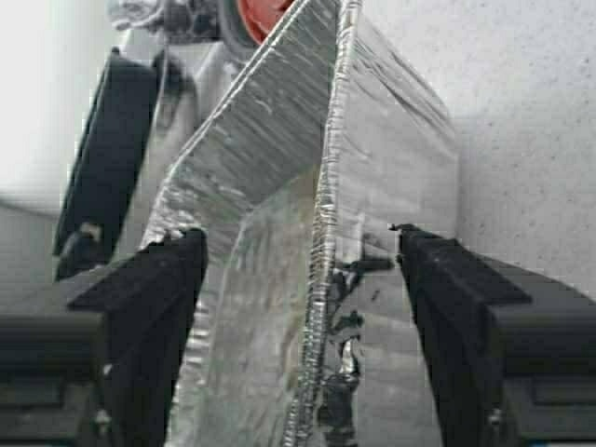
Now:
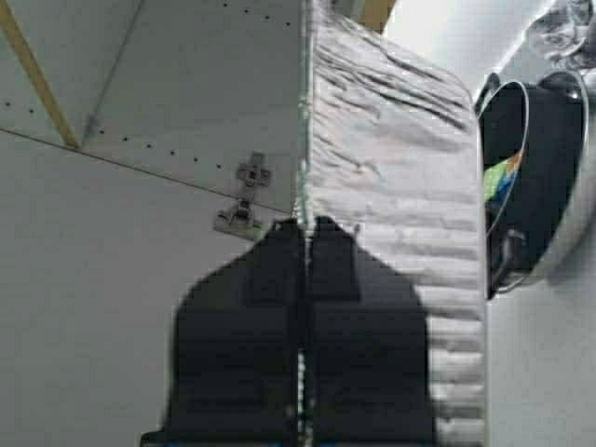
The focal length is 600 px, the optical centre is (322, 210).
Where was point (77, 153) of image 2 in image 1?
out of view
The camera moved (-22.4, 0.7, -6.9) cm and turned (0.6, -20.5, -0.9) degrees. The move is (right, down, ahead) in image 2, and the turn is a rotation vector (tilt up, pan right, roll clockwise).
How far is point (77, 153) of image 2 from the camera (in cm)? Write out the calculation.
Same point in image 1: out of view, so can't triangulate
Depth by eye ≈ 70.7 cm
